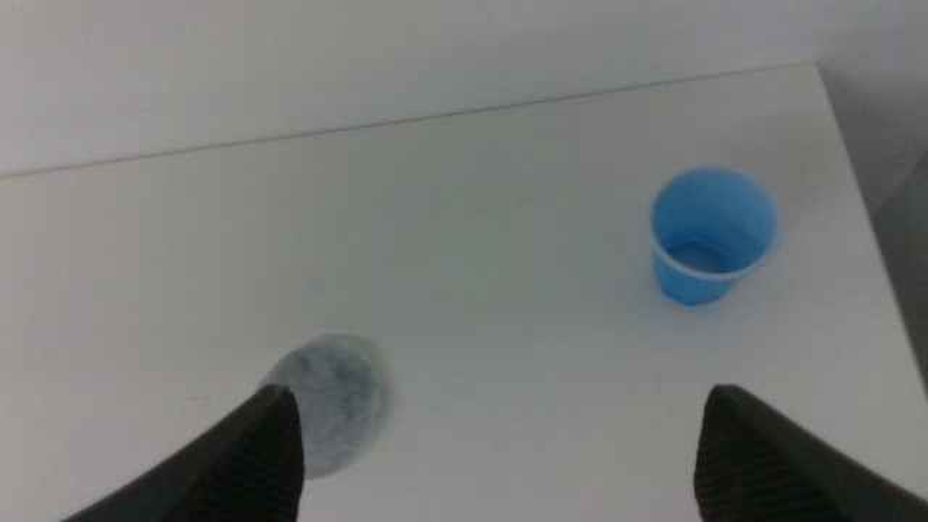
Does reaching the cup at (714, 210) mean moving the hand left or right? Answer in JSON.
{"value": "right"}

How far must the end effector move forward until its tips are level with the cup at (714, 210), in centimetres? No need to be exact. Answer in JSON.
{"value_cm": 29}

